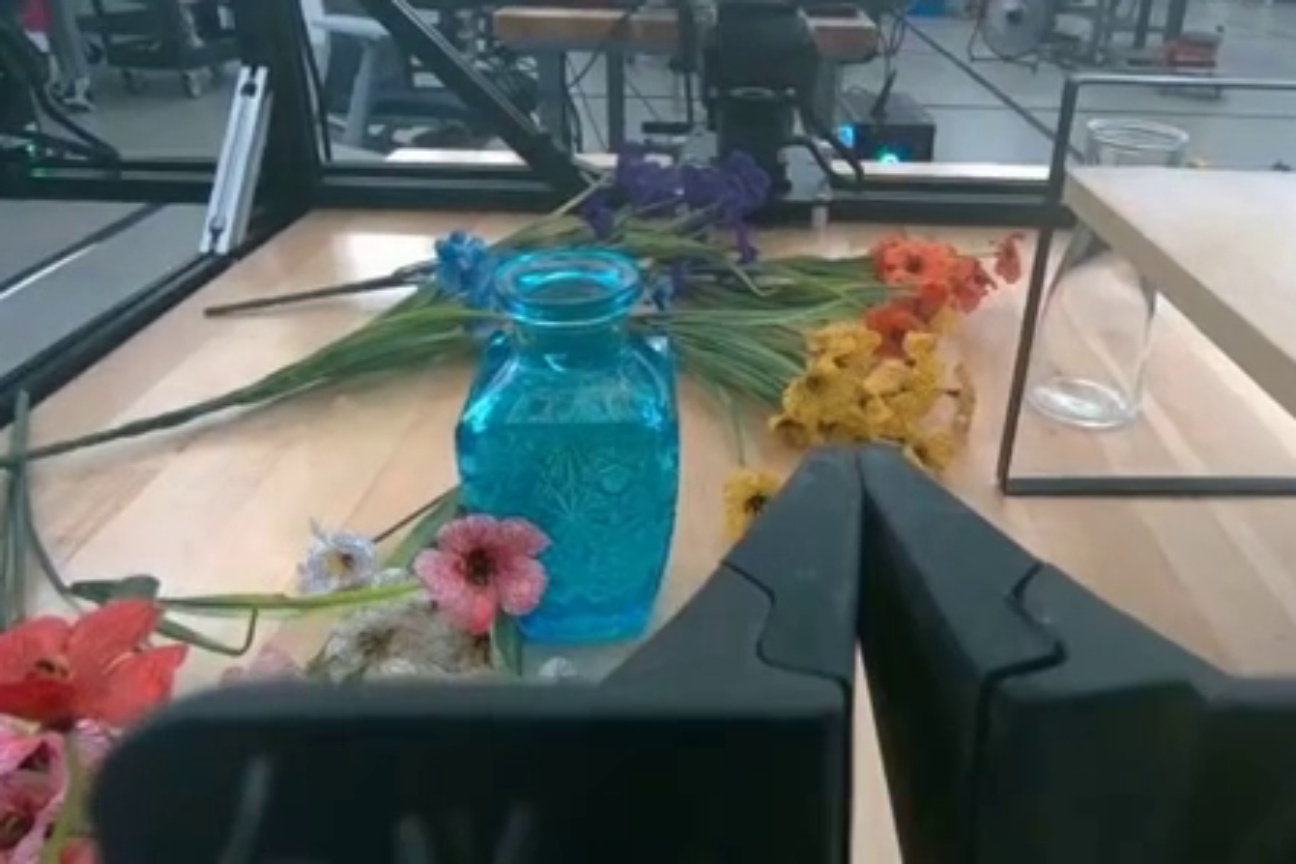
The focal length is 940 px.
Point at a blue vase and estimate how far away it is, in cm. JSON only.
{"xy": [569, 433], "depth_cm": 27.6}
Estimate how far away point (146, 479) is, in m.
0.398
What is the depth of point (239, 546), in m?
0.360
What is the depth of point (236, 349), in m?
0.514
